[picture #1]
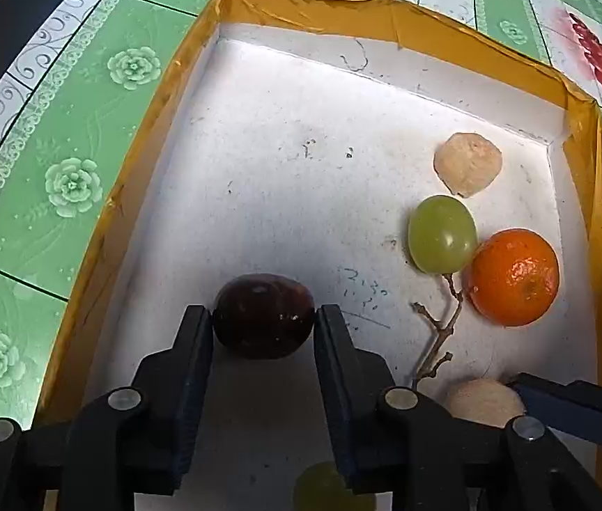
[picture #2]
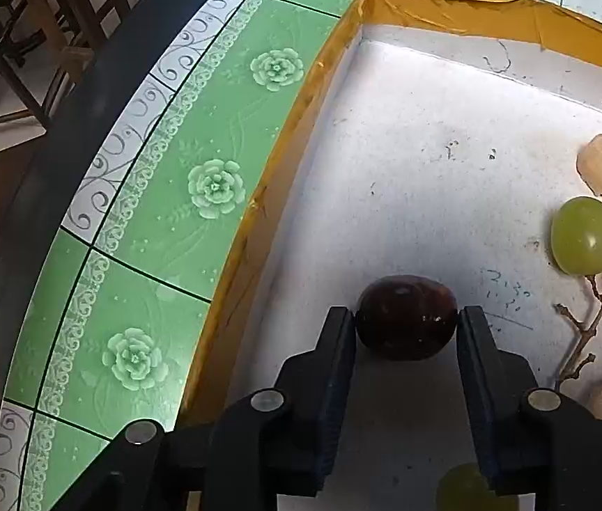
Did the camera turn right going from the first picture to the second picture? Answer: No
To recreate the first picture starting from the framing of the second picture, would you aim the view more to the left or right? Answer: Right
